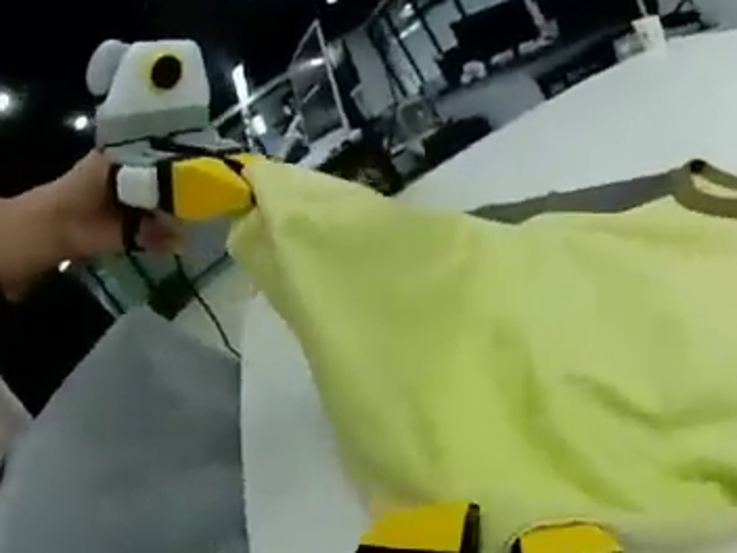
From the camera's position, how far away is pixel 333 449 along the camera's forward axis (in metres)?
0.272

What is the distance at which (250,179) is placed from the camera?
201 millimetres

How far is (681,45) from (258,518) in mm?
1113

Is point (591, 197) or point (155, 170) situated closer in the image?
point (155, 170)

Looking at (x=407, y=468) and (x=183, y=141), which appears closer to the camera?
(x=407, y=468)

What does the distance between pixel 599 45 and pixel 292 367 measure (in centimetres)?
252.5

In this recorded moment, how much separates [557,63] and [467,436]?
2.429m

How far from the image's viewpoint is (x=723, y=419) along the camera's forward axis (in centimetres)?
10.5

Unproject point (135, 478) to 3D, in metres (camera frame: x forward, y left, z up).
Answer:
(0.270, 0.181, -0.138)

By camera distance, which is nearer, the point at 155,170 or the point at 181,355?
the point at 155,170

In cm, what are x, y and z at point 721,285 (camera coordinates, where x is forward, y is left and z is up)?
(16.6, -16.9, -0.2)

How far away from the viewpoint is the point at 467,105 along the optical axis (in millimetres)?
2670

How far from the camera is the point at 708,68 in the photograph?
48.5cm

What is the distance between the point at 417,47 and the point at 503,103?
158.45 inches

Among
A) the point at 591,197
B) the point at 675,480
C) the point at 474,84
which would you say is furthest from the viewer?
the point at 474,84

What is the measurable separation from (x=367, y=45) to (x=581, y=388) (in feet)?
22.837

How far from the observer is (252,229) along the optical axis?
0.659ft

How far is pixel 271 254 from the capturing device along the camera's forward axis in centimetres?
19.6

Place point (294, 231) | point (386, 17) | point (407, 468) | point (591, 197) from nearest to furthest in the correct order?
point (407, 468)
point (294, 231)
point (591, 197)
point (386, 17)

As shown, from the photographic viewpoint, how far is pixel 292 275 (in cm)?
18.6

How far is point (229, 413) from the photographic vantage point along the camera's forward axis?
1.413 ft

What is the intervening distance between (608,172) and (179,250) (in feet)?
1.243

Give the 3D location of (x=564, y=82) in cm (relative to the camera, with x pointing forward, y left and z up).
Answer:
(205.8, -98.9, 107.0)
